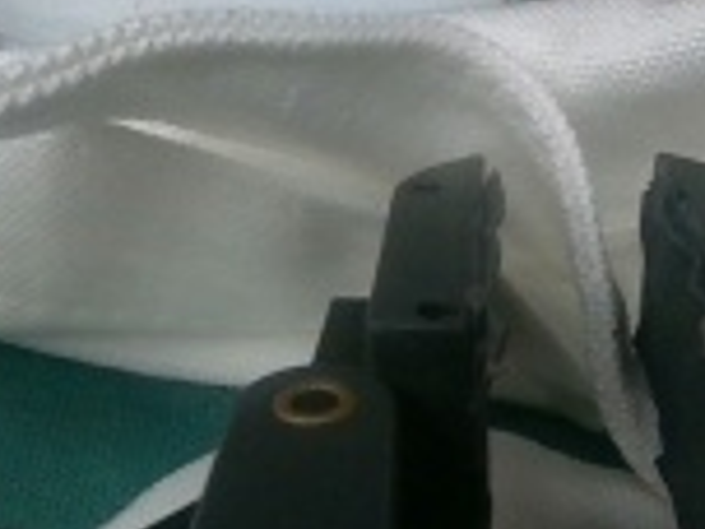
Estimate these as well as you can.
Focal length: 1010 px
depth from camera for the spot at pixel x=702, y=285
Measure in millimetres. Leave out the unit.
76
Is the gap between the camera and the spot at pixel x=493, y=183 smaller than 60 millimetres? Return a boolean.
false
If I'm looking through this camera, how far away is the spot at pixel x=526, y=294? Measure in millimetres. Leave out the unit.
94
